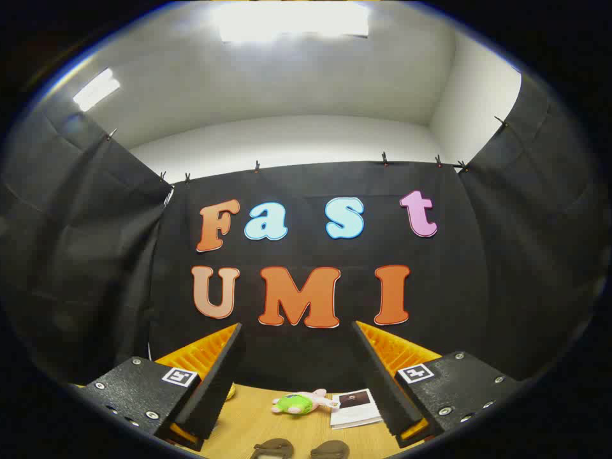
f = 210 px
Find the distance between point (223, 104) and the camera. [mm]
The z-distance from the camera to point (223, 104) is 2131 millimetres.

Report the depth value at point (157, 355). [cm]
The z-distance from the camera to point (157, 355) is 77.8 centimetres.

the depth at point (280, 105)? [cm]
The distance between the lens and point (280, 105) is 228.5 centimetres.

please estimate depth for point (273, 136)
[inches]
From the lens, point (273, 136) is about 90.8 inches away.

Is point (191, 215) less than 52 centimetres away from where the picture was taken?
No

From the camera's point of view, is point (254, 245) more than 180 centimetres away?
No

